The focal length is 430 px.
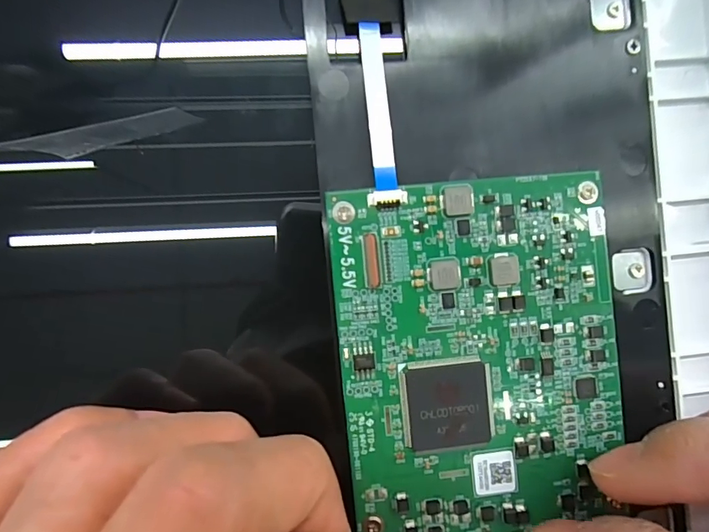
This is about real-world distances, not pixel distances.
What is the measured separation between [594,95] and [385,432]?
0.103m

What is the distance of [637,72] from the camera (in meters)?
0.113

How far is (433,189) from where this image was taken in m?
0.105

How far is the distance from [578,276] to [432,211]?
4.1 centimetres

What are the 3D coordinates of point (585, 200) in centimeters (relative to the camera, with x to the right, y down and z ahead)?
(5.9, -1.7, 10.8)

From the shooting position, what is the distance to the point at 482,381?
105mm

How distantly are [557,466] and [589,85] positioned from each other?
0.099m

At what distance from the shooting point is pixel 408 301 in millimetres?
104

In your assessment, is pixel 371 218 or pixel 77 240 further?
pixel 77 240

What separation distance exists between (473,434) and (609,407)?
36 mm

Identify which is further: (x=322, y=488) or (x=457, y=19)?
(x=457, y=19)

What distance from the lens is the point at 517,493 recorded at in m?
0.107

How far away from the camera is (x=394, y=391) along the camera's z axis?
0.104 meters

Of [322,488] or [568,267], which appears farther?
[568,267]

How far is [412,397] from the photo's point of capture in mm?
104

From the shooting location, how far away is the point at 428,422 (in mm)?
103

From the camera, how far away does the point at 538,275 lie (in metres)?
0.107

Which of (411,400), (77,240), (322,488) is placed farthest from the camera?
(77,240)

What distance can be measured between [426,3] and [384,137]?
1.55 inches

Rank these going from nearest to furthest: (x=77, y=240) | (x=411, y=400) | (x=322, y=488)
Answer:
(x=322, y=488), (x=411, y=400), (x=77, y=240)

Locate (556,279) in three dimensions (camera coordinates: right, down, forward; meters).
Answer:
(0.051, 0.003, 0.107)

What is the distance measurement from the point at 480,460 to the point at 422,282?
4.7 cm

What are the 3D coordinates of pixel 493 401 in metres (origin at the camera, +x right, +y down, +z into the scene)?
(0.034, 0.033, 0.106)
